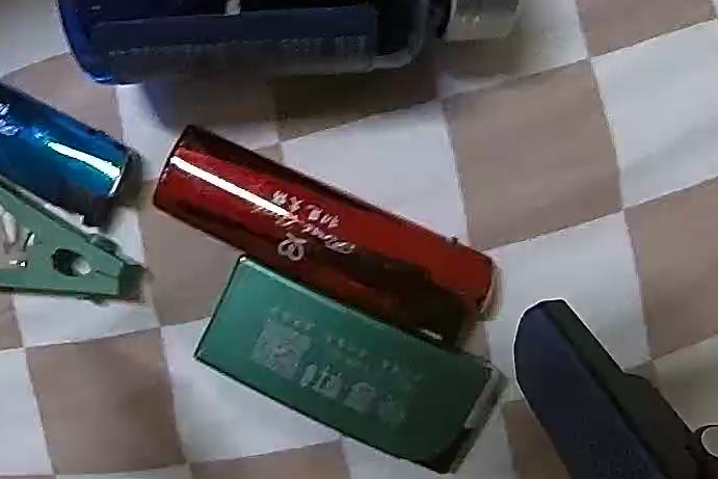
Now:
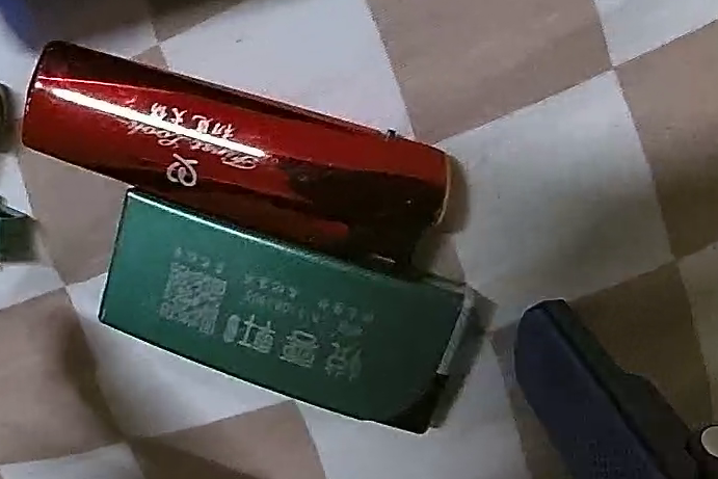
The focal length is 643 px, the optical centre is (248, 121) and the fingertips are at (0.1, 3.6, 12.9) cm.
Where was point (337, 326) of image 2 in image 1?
[393, 381]
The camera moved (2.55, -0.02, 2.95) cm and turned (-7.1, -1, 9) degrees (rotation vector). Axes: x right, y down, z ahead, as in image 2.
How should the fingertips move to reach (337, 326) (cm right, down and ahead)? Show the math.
Match in image 1: (393, 381)
Lens distortion: too large to triangulate
Depth by eye ≈ 10.0 cm
Right of the camera ≈ 1.5 cm
Down from the camera ≈ 3.3 cm
From the fingertips = (right, down, depth) − fingertips = (1.5, 3.3, 10.0) − (0.1, 3.6, 12.9) = (1.4, -0.3, -2.9) cm
Between the fingers? maybe
